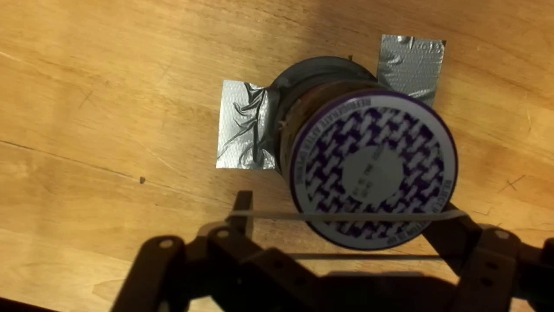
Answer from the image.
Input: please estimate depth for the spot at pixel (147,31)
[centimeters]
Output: 23.6cm
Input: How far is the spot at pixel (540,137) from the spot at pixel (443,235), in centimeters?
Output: 19.0cm
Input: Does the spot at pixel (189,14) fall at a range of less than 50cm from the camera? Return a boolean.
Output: true
